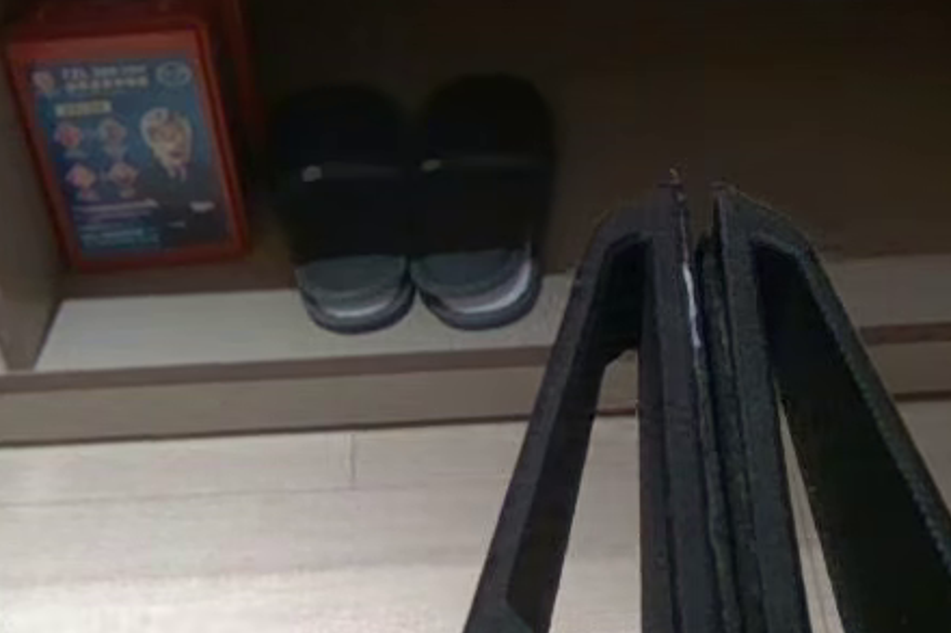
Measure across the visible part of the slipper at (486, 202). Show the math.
True size ≈ 9.7 cm
Opposite edges: (417, 199), (548, 206)
Size in the image = √((548 − 417)² + (206 − 199)²) = 131 px
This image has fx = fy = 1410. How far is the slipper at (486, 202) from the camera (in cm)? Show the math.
Distance = focal length × true size / size in the image = 1410 × 9.7 / 131 = 104.4 cm
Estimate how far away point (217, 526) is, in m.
0.96
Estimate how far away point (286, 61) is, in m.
1.25
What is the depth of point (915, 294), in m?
1.00
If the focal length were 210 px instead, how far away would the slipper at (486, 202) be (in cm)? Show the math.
Distance = focal length × true size / size in the image = 210 × 9.7 / 131 = 15.5 cm
